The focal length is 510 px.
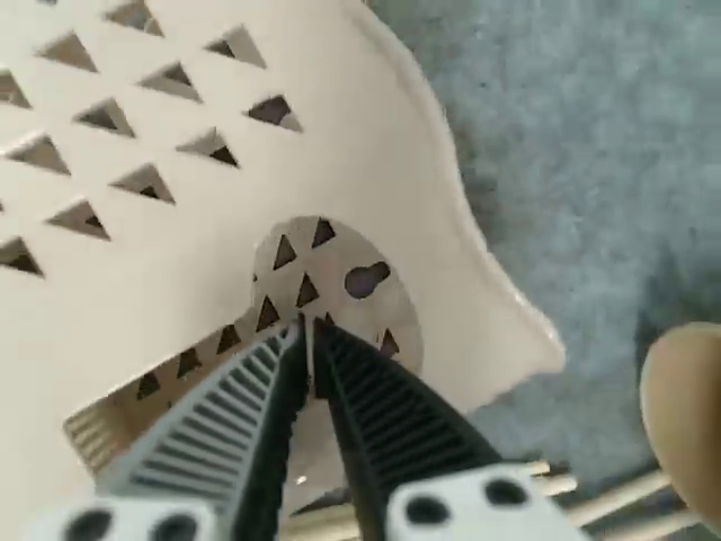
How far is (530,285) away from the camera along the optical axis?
170 mm

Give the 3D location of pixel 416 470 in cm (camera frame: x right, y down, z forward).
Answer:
(1.1, 3.3, 8.3)

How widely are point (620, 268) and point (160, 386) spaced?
150 mm

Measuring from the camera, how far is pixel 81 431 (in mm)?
137

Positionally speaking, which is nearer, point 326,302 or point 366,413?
point 366,413

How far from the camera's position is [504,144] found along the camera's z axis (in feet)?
0.54

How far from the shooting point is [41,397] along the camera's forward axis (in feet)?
0.43

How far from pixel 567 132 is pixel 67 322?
156 mm

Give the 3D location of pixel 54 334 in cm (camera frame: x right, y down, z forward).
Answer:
(-7.5, 1.7, 13.1)

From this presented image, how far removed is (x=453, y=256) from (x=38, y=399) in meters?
0.12

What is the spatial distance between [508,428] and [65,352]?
137 millimetres

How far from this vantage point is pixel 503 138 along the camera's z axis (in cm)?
16.4

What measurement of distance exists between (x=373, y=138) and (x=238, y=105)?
0.04 m

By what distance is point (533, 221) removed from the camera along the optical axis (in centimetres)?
16.8

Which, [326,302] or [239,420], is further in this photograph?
[326,302]

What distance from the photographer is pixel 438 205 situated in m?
0.14

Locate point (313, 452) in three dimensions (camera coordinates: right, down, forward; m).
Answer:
(-0.010, 0.050, 0.139)

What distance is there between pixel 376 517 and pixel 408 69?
10.6cm

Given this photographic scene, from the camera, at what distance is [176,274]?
13.4 centimetres

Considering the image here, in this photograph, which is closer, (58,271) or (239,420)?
(239,420)

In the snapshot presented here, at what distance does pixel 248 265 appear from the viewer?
0.446 ft
